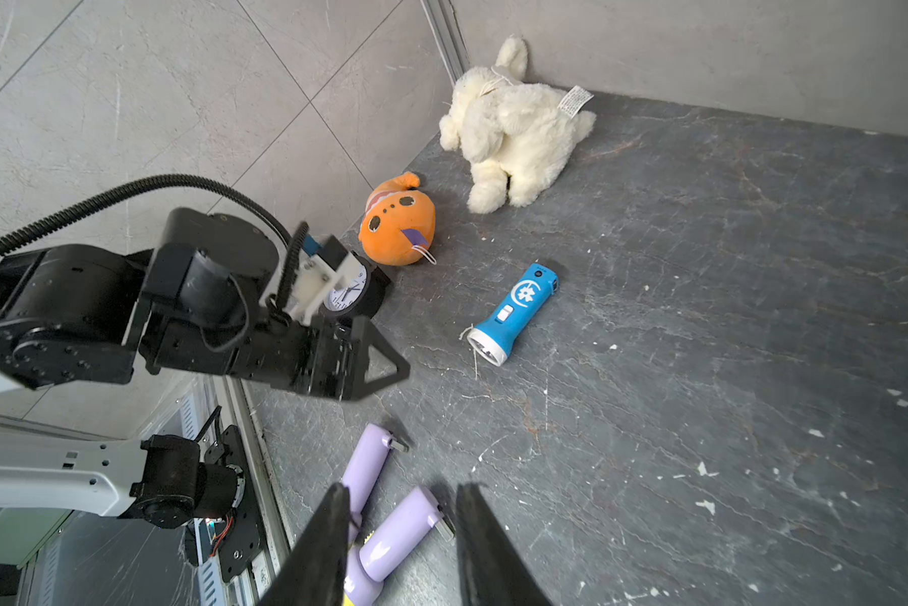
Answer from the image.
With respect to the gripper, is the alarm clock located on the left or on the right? Left, no doubt.
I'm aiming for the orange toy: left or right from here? Left, as far as I can tell.
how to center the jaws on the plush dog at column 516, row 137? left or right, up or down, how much You'd go 13.3 cm to the right and 7.2 cm up.
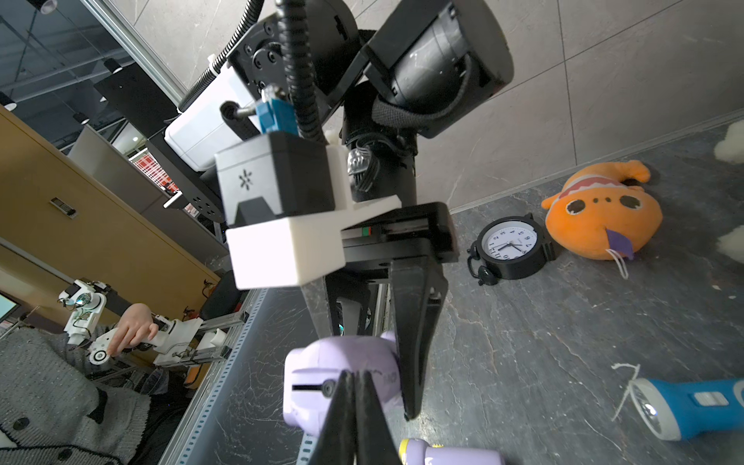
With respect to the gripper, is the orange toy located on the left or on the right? Right, no doubt.
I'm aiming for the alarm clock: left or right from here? Right, as far as I can tell.
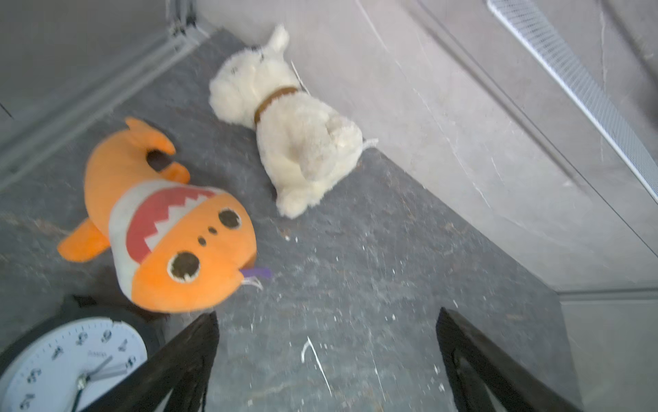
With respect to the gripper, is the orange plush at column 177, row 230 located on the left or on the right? Left, no doubt.
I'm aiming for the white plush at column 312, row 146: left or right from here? Left, as far as I can tell.
